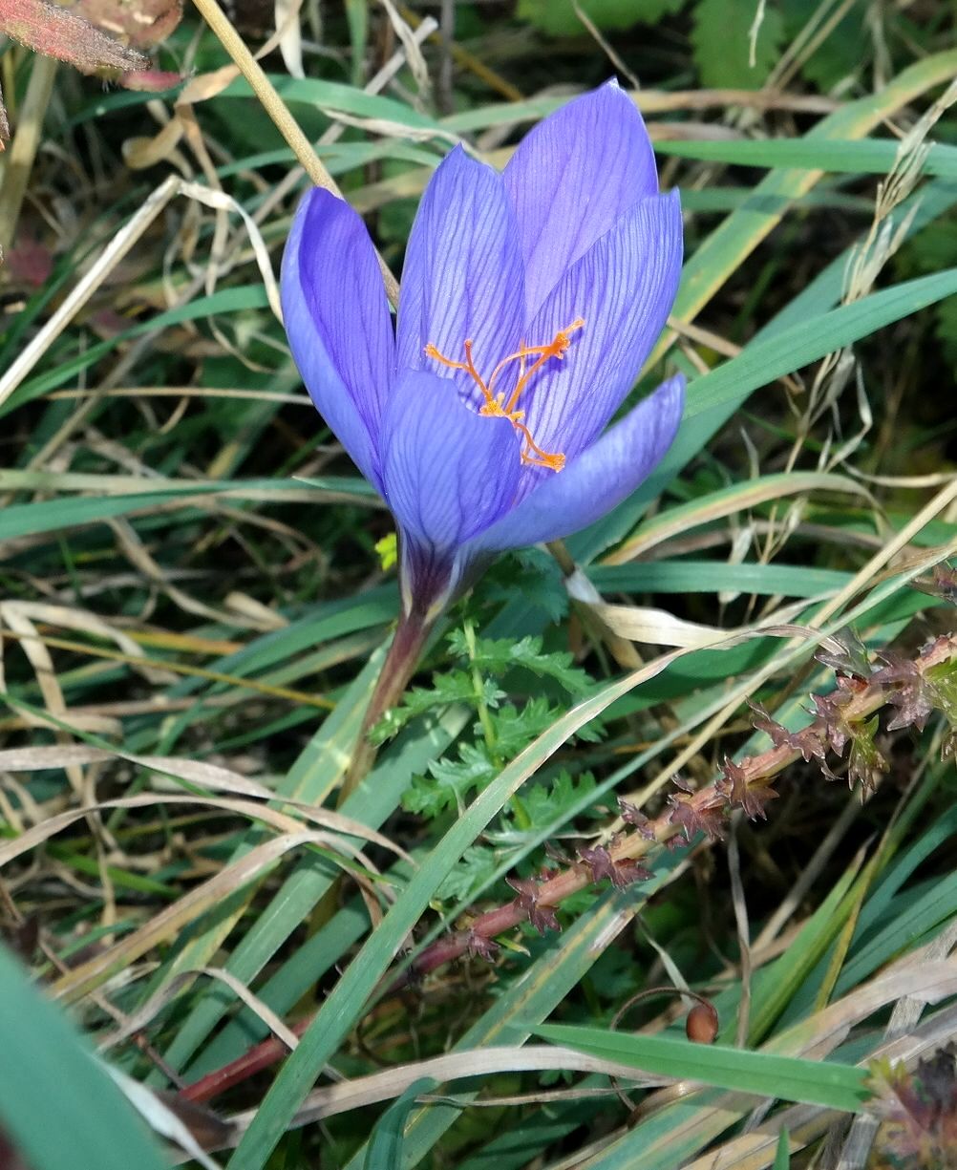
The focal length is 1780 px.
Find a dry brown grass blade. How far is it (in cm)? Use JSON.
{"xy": [452, 1072], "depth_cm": 20.9}
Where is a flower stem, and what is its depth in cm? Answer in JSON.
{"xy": [388, 692], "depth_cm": 22.2}
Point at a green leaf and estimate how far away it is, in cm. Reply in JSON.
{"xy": [723, 1066], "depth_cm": 19.7}
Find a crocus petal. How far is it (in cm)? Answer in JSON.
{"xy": [338, 322], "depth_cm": 20.1}
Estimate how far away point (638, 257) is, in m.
0.202
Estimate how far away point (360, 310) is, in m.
0.205
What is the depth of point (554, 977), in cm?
22.9
